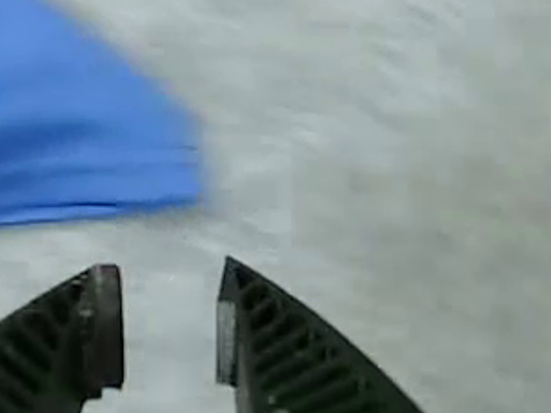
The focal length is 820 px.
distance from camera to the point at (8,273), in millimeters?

The range from the camera to the point at (8,273) is 246 millimeters.

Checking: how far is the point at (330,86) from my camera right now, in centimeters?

In camera coordinates, the point at (330,86) has a depth of 27.0 centimeters.

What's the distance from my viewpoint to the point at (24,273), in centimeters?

Along the camera's viewing axis, the point at (24,273) is 24.7 centimeters out.

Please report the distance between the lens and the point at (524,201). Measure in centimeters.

The depth of the point at (524,201) is 27.9 centimeters.

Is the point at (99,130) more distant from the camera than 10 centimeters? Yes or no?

yes

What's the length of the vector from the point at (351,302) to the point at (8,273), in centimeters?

From the point at (351,302) to the point at (8,273) it is 10.6 centimeters.

